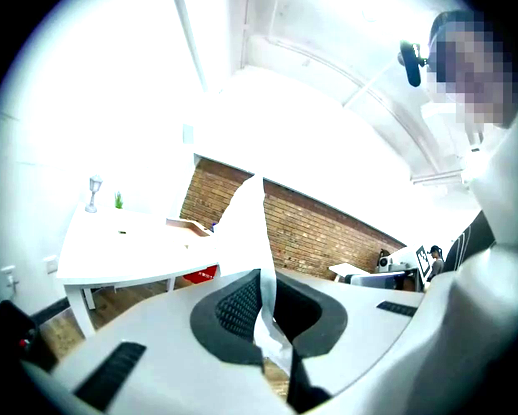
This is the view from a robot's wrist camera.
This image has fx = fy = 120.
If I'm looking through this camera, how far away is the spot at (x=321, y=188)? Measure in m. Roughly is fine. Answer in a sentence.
The spot at (x=321, y=188) is at a depth of 1.3m.

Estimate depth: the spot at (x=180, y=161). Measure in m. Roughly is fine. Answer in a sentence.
The distance between the lens and the spot at (x=180, y=161) is 1.2m.

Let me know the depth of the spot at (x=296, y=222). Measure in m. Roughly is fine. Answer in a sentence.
Measured from the camera, the spot at (x=296, y=222) is 1.5m away.

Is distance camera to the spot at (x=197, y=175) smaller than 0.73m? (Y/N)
N

